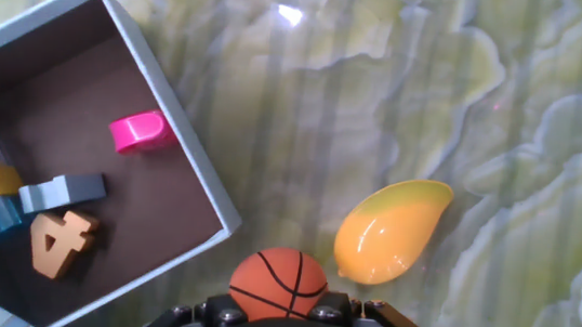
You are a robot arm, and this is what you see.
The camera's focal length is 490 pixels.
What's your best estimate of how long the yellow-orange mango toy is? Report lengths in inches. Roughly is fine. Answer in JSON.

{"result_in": 3}

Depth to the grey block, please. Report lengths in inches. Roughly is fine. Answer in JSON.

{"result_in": 11}

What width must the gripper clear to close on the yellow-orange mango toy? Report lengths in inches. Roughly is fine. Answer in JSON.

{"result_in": 2}

